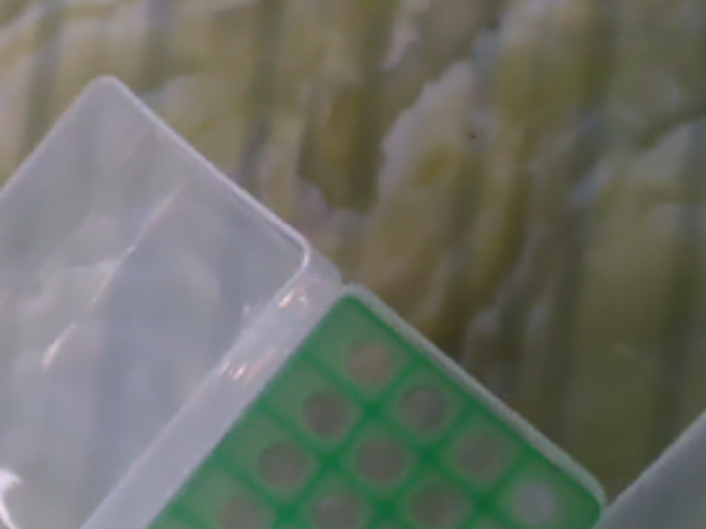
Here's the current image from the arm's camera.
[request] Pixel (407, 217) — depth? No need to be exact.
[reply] about 0.42m
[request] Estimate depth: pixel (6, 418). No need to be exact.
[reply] about 0.42m
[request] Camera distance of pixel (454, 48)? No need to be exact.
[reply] about 0.42m
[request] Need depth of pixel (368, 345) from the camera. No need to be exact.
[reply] about 0.29m
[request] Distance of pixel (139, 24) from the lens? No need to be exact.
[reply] about 0.43m
